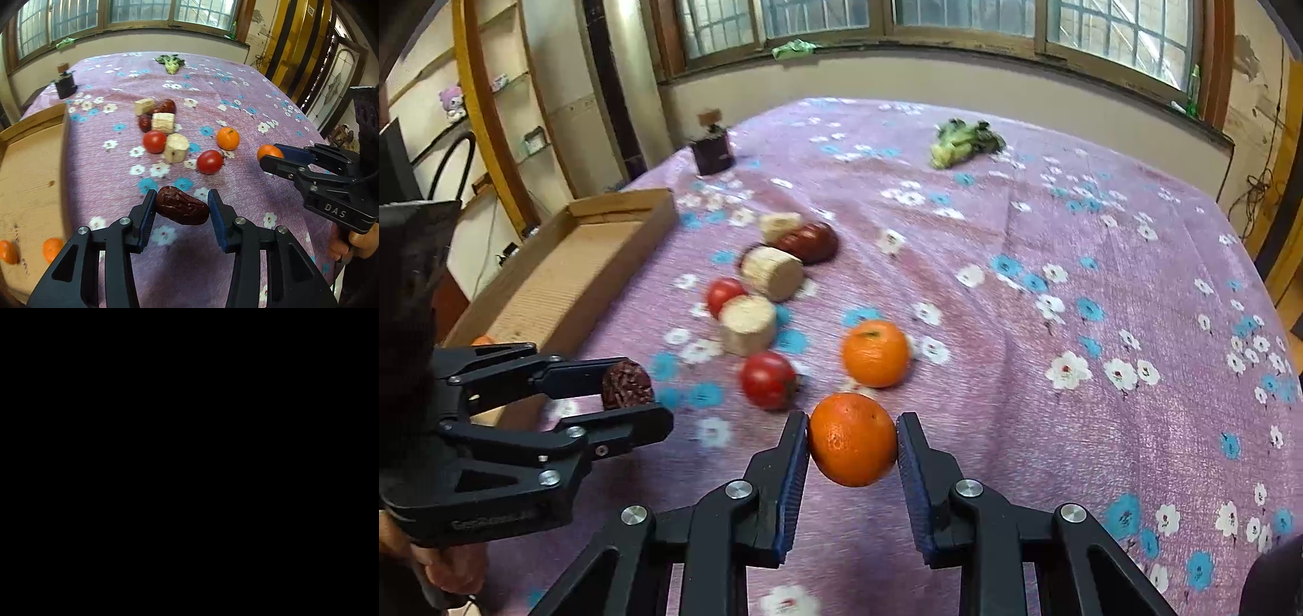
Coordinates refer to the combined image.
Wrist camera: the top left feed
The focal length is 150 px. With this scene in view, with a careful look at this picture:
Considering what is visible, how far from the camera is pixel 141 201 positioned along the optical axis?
0.15 m

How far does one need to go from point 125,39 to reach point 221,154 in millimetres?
1302

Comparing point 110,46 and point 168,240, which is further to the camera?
point 110,46

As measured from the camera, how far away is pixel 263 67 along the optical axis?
115.6cm

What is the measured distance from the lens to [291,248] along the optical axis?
4.8cm

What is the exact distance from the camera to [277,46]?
2.971 feet

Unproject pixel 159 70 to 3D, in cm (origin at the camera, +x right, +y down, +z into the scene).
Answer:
(-7.0, -26.3, 39.5)

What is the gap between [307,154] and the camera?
12.1 cm

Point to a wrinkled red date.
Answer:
[182, 205]

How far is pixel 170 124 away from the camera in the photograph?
19.8 centimetres

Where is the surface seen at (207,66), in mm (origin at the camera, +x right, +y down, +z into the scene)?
(98, -344, 485)

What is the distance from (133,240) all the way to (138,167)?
0.12 meters

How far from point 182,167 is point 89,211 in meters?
0.13

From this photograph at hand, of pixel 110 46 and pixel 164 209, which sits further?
pixel 110 46

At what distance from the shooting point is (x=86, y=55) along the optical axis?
2.872 ft

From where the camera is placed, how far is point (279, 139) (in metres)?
0.25

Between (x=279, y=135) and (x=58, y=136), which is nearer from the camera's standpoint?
(x=58, y=136)

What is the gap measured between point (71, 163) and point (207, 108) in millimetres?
249
